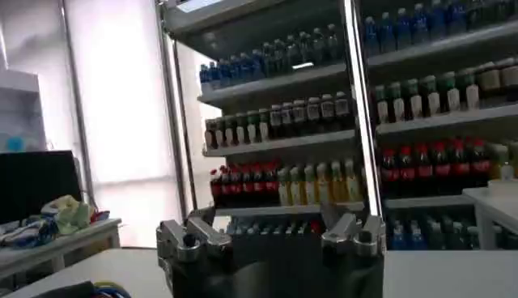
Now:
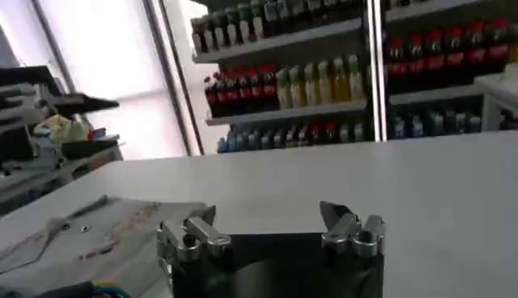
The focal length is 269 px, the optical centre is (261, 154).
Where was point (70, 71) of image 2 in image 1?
[89, 155]
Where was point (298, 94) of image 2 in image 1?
[298, 192]
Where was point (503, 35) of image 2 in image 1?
[482, 152]
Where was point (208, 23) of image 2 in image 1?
[220, 124]
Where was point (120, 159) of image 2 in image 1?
[117, 246]
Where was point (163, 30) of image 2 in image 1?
[180, 125]
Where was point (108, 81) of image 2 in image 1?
[121, 165]
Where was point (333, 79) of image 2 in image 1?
[331, 181]
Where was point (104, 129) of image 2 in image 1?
[107, 212]
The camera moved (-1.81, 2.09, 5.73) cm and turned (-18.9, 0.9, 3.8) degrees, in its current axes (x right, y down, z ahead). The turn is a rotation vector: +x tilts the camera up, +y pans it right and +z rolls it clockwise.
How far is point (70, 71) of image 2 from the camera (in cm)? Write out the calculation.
Same point in image 1: (89, 155)
Lens distortion: small
Without the rotation = (89, 155) rotated by (18.9, -0.9, -3.8) degrees = (72, 75)
Disparity in y = 75 - 71 = 4 px, too small to triangulate
Depth ≈ 271.4 cm
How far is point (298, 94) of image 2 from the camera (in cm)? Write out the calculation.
Same point in image 1: (298, 192)
Lens distortion: small
Without the rotation = (298, 192) rotated by (18.9, -0.9, -3.8) degrees = (293, 100)
Disparity in y = 100 - 94 = 6 px, too small to triangulate
Depth ≈ 137.0 cm
